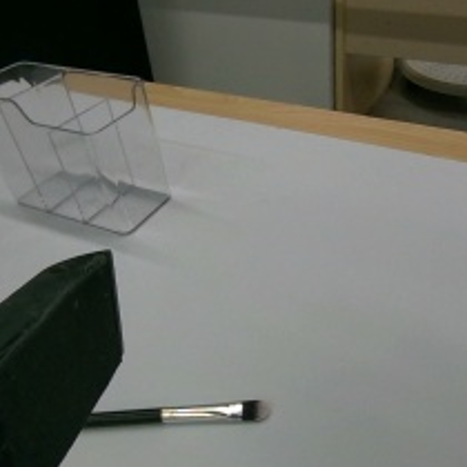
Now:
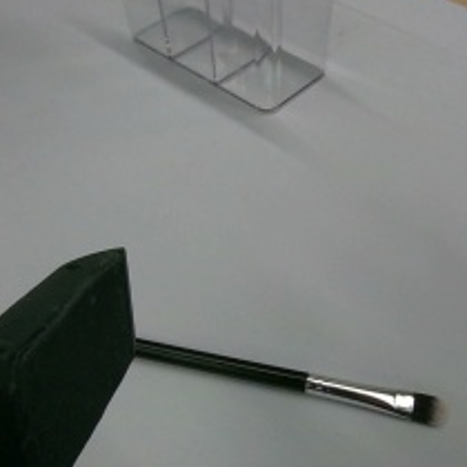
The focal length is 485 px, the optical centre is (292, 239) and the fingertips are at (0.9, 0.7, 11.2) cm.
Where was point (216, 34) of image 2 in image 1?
[84, 186]
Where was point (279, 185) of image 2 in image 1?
[138, 284]
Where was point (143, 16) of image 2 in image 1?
[21, 185]
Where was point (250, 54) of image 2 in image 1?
[113, 195]
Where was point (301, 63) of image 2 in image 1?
[150, 193]
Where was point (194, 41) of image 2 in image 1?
[65, 195]
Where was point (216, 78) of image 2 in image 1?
[86, 218]
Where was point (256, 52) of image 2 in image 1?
[117, 192]
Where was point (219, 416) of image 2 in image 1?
[93, 460]
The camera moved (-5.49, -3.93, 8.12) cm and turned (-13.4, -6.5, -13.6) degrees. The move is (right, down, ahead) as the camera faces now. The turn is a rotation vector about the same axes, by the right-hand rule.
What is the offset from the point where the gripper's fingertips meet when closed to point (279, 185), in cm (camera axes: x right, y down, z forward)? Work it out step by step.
In image 1: (138, 284)
Lens distortion: small
With the camera's turn undone = (138, 284) rotated by (13.4, 6.5, 13.6) degrees = (202, 141)
Disparity in x = 202 − 279 = -77 px
Pixels from centre = 202 − 292 = -90 px
Depth = (focal length × move right − pixels from centre × move ahead) ÷ disparity = (485 × (-5.49) − (-90) × 8.12) ÷ (-77) = (-2662.65 − (-730.8)) ÷ (-77) = -1931.85 ÷ (-77) = 25.1 cm
Right of the camera = (x − centre x) × depth ÷ focal length = (279 − 292) × 25.1 ÷ 485 = -0.7 cm
Down from the camera = (y − centre y) × depth ÷ focal length = (185 − 239) × 25.1 ÷ 485 = -2.8 cm
Offset = (right, down, depth) − fingertips = (-0.7, -2.8, 25.1) − (0.9, 0.7, 11.2) = (-1.6, -3.5, 13.9) cm
Between the fingers? no
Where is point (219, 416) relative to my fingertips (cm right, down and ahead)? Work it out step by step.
In image 1: (93, 460)
Lens distortion: small
With the camera's turn undone = (93, 460) rotated by (13.4, 6.5, 13.6) degrees = (136, 289)
Disparity in y = 289 − 416 = -127 px
Pixels from centre = 289 − 239 = 50 px
Depth = (focal length × move down − pixels from centre × move ahead) ÷ disparity = (485 × (-3.93) − 50 × 8.12) ÷ (-127) = (-1906.05 − 406) ÷ (-127) = -2312.05 ÷ (-127) = 18.2 cm
Right of the camera = (x − centre x) × depth ÷ focal length = (219 − 292) × 18.2 ÷ 485 = -2.7 cm
Down from the camera = (y − centre y) × depth ÷ focal length = (416 − 239) × 18.2 ÷ 485 = 6.6 cm
Offset = (right, down, depth) − fingertips = (-2.7, 6.6, 18.2) − (0.9, 0.7, 11.2) = (-3.6, 5.9, 7.0) cm
Between the fingers? no
